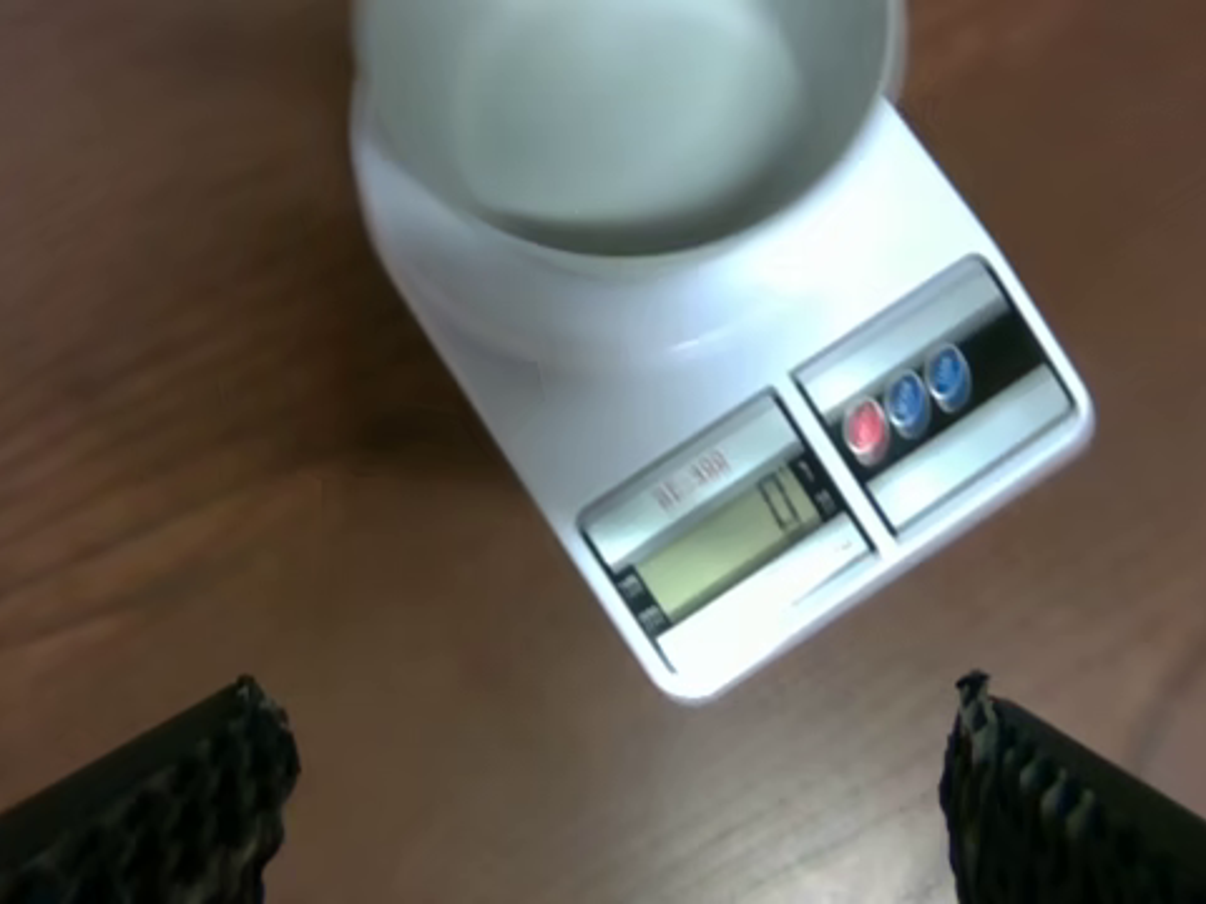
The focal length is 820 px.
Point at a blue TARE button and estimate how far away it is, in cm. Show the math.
Pixel: (945, 367)
Endpoints: (939, 350), (958, 407)
Apparent size = sqrt((958 - 939)^2 + (407 - 350)^2) = 60 px
True size ≈ 1.7 cm
Depth = focal length * true size / apparent size = 820 * 1.7 / 60 = 23.2 cm
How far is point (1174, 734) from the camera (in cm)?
23.9
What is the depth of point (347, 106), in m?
0.265
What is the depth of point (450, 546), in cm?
24.6
